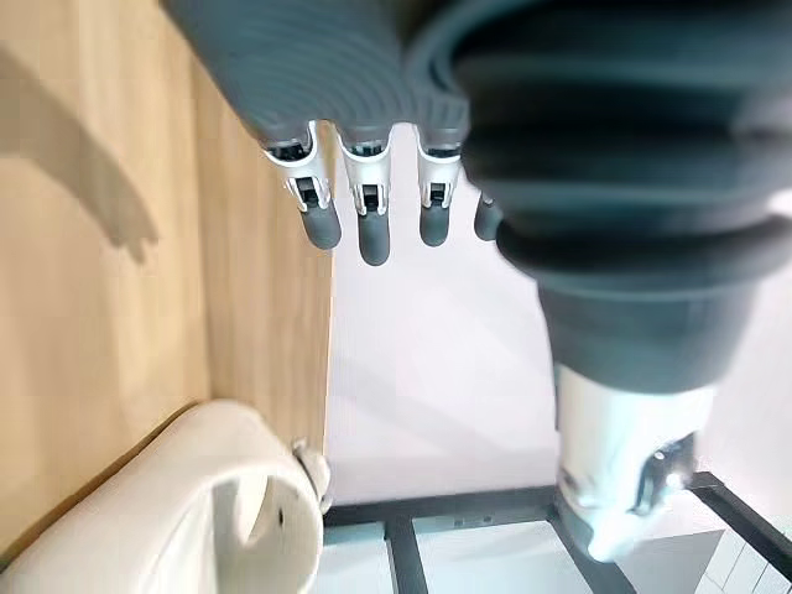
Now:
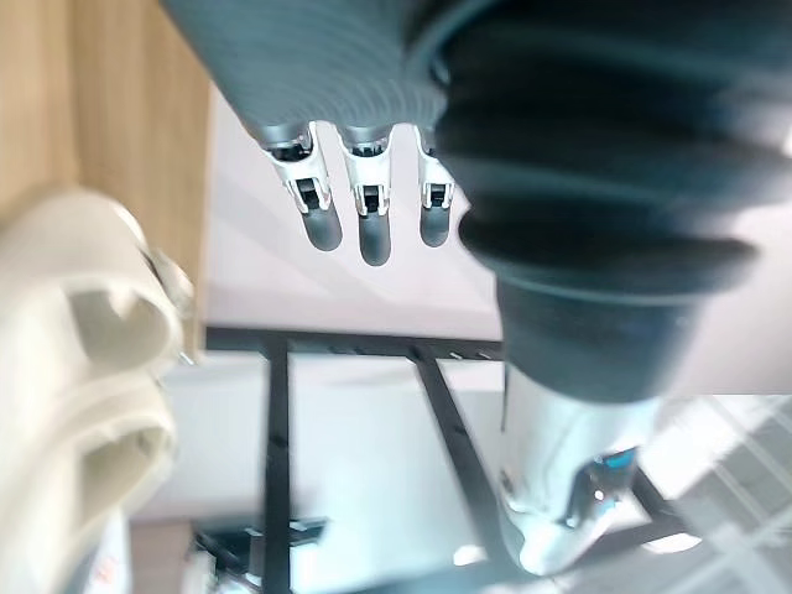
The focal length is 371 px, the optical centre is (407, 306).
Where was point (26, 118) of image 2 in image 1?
[165, 359]
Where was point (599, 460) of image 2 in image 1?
on the gripper
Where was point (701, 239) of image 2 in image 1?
on the gripper
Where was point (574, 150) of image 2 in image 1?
on the gripper
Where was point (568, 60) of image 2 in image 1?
on the gripper
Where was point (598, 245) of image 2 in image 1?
on the gripper
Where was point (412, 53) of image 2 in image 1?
on the gripper
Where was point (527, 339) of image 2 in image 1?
on the gripper
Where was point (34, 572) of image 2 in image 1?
out of view
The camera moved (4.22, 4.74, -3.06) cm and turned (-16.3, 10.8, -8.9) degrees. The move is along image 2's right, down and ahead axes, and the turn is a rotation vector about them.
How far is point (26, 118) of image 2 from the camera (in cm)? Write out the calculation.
Match in image 1: (165, 359)
Lens distortion: small
Without the rotation = (165, 359) rotated by (16.3, -10.8, 8.9) degrees = (47, 201)
Shift in y = 201 - 118 = 83 px
Pixels from centre = 201 - 306 = -105 px
Depth = (focal length × move down - pixels from centre × move ahead) / shift = (371 × 4.74 - (-105) × (-3.06)) / 83 = (1758.54 - 321.3) / 83 = 1437.24 / 83 = 17.3 cm
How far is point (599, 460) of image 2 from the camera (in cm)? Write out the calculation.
Match in image 1: it moves with the camera, so can't triangulate
Depth by eye ≈ 8.5 cm
